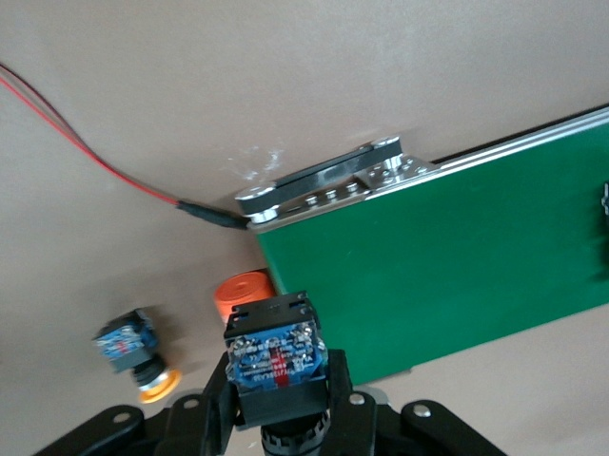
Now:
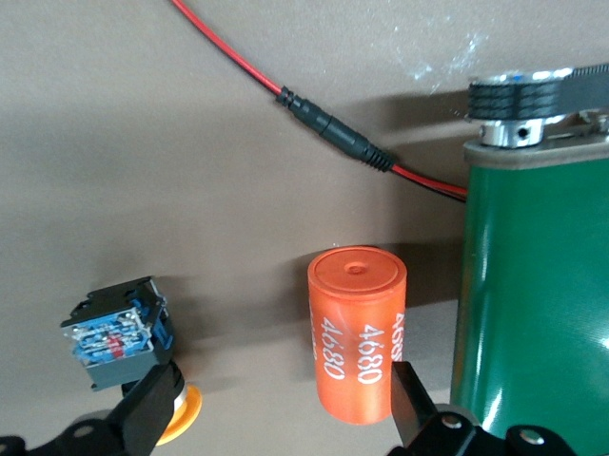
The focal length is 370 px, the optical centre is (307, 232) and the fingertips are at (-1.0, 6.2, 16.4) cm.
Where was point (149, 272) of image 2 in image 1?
[137, 305]
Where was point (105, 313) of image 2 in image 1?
[112, 330]
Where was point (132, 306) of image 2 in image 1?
[127, 324]
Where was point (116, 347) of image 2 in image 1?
[121, 347]
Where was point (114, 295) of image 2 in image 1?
[119, 321]
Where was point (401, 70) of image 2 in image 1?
[239, 177]
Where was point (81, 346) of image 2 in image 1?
[103, 349]
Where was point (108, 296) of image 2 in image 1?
[116, 322]
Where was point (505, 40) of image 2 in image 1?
[293, 149]
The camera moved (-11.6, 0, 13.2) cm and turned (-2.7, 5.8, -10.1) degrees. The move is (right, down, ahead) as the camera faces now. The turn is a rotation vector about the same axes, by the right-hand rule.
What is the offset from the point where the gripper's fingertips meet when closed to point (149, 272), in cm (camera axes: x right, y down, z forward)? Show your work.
Match in image 1: (137, 305)
Lens distortion: small
Without the rotation = (137, 305) rotated by (2.7, -5.8, 10.1) degrees = (81, 255)
Parallax in x = 81 - 149 = -68 px
Pixels from centre = 81 - 307 = -226 px
Depth = (focal length * move right - pixels from centre * move ahead) / parallax = (370 * (-11.6) - (-226) * 13.2) / (-68) = (-4292 - (-2983.2)) / (-68) = -1308.8 / (-68) = 19.2 cm
Right of the camera = (x - centre x) * depth / focal length = (149 - 307) * 19.2 / 370 = -8.2 cm
Down from the camera = (y - centre y) * depth / focal length = (272 - 232) * 19.2 / 370 = 2.1 cm
From the fingertips = (right, down, depth) - fingertips = (-8.2, 2.1, 19.2) - (-1.0, 6.2, 16.4) = (-7.2, -4.1, 2.8) cm
If I closed now, would that point be between the fingertips? no
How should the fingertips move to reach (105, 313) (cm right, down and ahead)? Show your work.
Match in image 1: (112, 330)
Lens distortion: small
Without the rotation = (112, 330) rotated by (2.7, -5.8, 10.1) degrees = (50, 276)
Parallax in x = 50 - 105 = -55 px
Pixels from centre = 50 - 307 = -257 px
Depth = (focal length * move right - pixels from centre * move ahead) / parallax = (370 * (-11.6) - (-257) * 13.2) / (-55) = (-4292 - (-3392.4)) / (-55) = -899.6 / (-55) = 16.4 cm
Right of the camera ~ -9.1 cm
Down from the camera ~ 3.7 cm
From the fingertips = (right, down, depth) - fingertips = (-9.1, 3.7, 16.4) - (-1.0, 6.2, 16.4) = (-8.1, -2.5, 0.0) cm
If I closed now, would that point be between the fingertips? no
